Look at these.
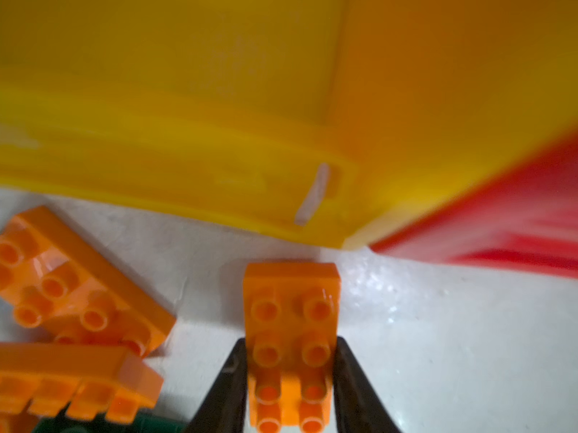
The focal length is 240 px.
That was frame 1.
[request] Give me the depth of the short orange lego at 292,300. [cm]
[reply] 8.4cm
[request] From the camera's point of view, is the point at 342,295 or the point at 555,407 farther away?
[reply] the point at 555,407
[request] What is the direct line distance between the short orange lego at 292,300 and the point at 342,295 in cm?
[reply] 2.8cm
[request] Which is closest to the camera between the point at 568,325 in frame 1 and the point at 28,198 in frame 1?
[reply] the point at 28,198 in frame 1
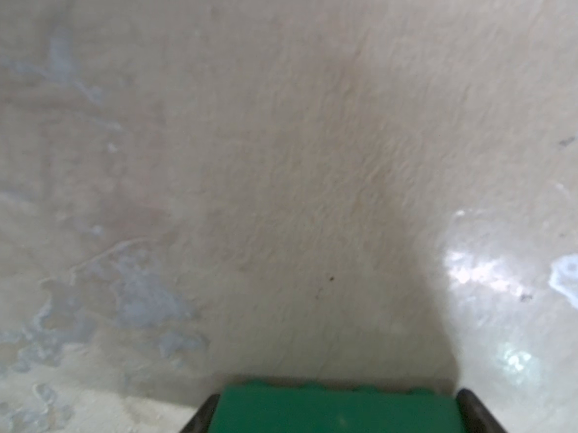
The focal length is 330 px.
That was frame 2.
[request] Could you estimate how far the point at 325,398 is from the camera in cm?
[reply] 8.6cm
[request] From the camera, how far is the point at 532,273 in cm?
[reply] 7.5cm
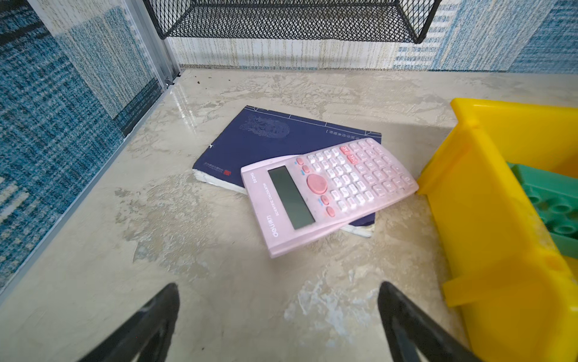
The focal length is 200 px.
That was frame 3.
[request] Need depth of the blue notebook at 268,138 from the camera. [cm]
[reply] 25.0cm
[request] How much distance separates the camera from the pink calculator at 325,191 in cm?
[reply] 17.9cm
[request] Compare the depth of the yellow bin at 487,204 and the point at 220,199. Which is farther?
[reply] the point at 220,199
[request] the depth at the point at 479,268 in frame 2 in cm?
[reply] 7.6cm
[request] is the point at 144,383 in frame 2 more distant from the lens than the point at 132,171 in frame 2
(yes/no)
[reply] yes
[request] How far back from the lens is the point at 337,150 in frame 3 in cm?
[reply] 21.0cm
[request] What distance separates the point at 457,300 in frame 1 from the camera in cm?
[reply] 10.4cm
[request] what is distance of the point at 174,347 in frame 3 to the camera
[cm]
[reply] 14.0cm
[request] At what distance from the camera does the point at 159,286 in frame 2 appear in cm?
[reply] 9.1cm
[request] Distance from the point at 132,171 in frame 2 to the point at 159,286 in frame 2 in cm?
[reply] 2.9cm
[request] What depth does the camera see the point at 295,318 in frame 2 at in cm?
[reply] 8.9cm
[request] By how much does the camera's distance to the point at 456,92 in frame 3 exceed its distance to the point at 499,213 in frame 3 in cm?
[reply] 19.8cm
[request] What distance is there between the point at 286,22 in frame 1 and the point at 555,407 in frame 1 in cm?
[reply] 20.6cm
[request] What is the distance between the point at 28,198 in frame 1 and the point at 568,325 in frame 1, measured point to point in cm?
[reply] 22.7cm
